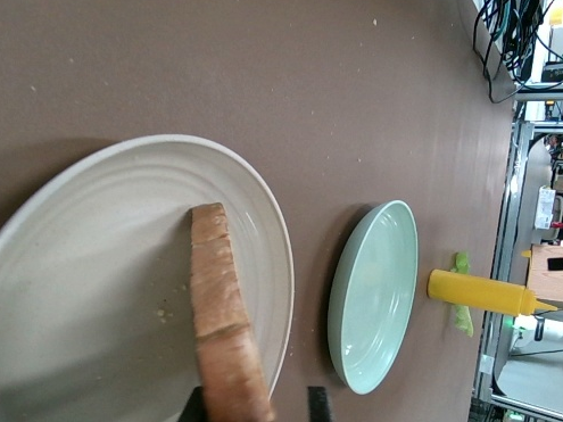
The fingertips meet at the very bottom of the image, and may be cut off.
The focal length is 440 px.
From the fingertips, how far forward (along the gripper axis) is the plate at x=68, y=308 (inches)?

Measured along the approach axis, the fingertips are short of the plate at x=68, y=308 by 0.9 in.

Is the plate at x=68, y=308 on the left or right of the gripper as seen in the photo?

To bring the tool in line with the plate at x=68, y=308, nudge it left.

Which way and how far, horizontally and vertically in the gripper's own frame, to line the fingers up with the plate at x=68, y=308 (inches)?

In the end effector's frame, pointing the fingers straight at the plate at x=68, y=308 calls for a shift of 3.2 in left and 1.3 in up.

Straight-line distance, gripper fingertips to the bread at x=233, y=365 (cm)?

The gap between the jaw tips and the bread at x=233, y=365 is about 2.7 cm.

